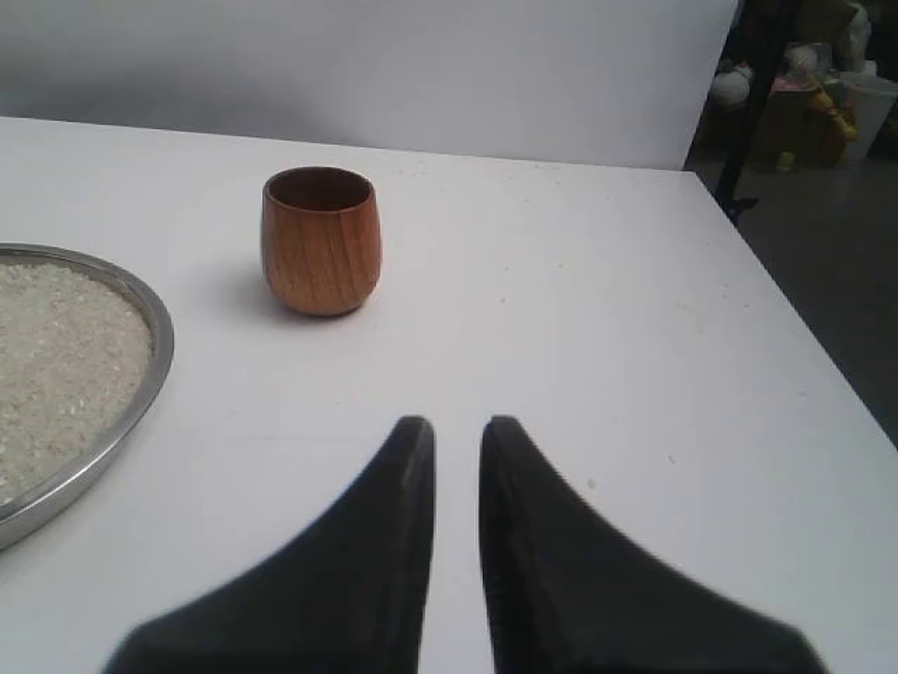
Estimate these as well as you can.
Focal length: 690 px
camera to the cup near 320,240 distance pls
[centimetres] 40.2 cm.
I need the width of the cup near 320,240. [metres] 0.073 m.
